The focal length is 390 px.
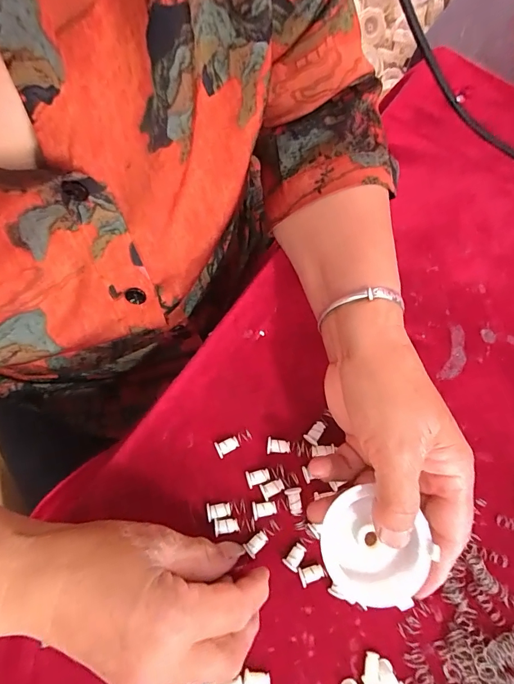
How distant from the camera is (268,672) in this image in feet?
0.81

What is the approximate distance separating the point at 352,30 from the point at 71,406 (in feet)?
1.31

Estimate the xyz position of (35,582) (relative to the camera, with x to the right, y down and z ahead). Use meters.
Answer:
(-0.105, 0.114, 0.186)

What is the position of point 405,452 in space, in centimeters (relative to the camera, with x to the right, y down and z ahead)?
(7.0, 5.2, 18.5)

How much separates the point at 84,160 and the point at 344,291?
15.9 cm

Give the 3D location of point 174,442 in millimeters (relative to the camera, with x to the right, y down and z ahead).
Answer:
(-59, 72, 280)

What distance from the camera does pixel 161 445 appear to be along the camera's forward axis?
0.28m

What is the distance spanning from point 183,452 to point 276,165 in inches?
8.44

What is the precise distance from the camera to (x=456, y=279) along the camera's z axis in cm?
31.3

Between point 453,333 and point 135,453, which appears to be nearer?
point 135,453

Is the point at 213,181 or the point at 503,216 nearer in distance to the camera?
the point at 213,181

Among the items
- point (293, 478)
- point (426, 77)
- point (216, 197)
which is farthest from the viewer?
point (426, 77)

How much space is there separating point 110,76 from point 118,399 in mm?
318

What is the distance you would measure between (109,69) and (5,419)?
38.0 centimetres

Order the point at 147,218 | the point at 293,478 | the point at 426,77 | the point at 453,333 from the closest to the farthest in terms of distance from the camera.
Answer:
the point at 147,218 < the point at 293,478 < the point at 453,333 < the point at 426,77

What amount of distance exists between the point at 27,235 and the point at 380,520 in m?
0.24

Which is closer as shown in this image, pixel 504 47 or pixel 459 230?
pixel 459 230

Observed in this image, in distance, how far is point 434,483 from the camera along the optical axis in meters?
0.21

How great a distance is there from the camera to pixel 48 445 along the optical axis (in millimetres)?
423

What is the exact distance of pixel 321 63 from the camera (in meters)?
0.24

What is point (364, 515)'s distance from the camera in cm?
22.2

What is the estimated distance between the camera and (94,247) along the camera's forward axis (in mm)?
227

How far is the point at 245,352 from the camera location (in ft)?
0.97
